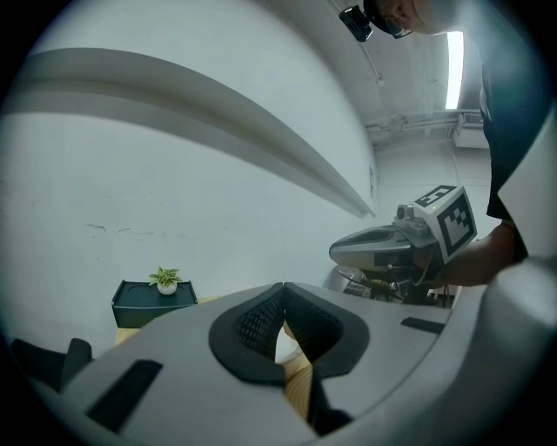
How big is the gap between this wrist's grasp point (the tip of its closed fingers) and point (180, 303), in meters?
0.384

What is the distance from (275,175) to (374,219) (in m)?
2.571

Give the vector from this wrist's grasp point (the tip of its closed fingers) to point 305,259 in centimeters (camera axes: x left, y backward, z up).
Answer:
(-17.5, -79.6, -21.7)

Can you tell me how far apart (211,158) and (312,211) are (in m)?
0.728

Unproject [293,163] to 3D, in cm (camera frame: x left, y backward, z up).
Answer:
(-8.4, -77.5, 36.0)

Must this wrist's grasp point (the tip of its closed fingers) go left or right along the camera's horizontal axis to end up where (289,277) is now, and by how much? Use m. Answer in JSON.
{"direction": "right", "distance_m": 0.050}

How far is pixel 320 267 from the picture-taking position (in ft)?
3.516

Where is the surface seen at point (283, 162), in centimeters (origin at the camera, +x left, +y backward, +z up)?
(-1.7, -71.1, 33.6)

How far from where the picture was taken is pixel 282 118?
467mm

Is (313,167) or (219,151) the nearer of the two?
(219,151)

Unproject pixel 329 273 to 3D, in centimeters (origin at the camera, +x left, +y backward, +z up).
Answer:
(-48.8, -121.1, -51.6)

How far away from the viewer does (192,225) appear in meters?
0.416

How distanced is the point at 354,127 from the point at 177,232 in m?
1.991

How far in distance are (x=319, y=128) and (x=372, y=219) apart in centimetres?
225.0

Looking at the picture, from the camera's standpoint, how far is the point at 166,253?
35.3cm

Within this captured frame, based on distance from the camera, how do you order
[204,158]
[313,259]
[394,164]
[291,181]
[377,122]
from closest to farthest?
[204,158] → [291,181] → [313,259] → [377,122] → [394,164]

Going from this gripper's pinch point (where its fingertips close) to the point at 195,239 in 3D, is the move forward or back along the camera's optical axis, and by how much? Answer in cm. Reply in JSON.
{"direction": "forward", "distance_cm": 31.4}

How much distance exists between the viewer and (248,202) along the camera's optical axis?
1.879 feet

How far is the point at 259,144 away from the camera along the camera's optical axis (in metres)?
0.593

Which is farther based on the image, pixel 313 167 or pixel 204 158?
pixel 313 167

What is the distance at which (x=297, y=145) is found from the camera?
626 millimetres

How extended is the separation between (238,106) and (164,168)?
0.345 m

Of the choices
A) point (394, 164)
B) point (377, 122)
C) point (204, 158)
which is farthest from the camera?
point (394, 164)

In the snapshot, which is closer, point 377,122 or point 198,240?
point 198,240

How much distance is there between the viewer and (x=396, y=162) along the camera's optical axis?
6.991ft

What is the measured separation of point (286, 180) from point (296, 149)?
0.603 ft

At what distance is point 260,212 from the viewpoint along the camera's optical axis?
62.2 cm
